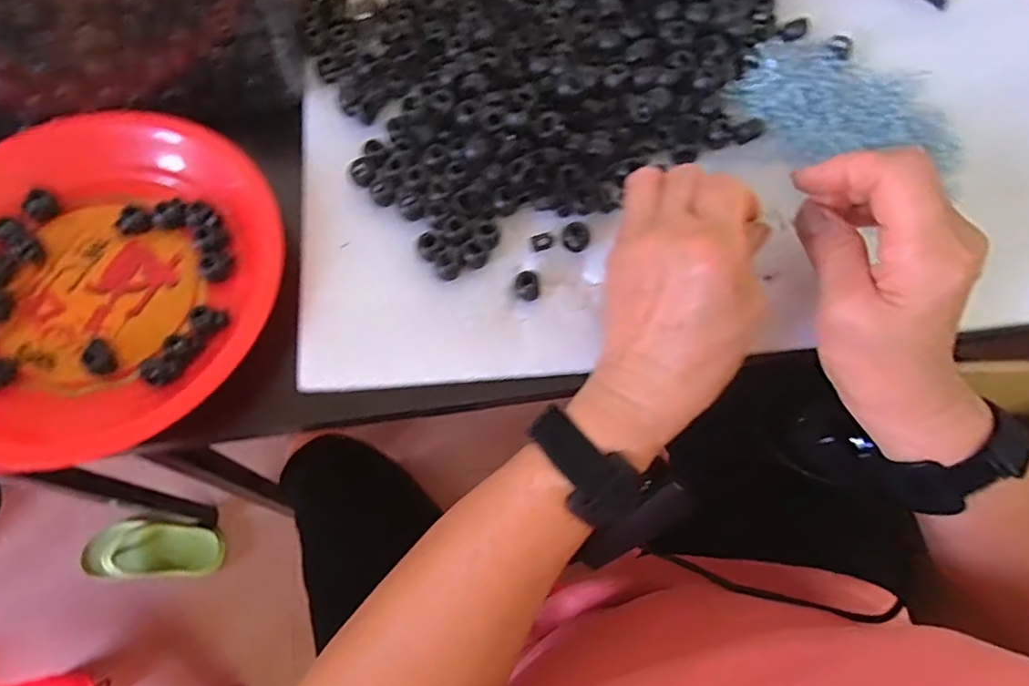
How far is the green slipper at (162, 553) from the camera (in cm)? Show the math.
Edge pixels: (82, 552), (227, 547)
True size across the view ≈ 25.6 cm
Size in the image = √((227 − 82)² + (552 − 547)²) = 145 px
Focal length ≈ 560 px
Depth = focal length × true size ÷ size in the image = 560 × 25.6 ÷ 145 = 98.9 cm
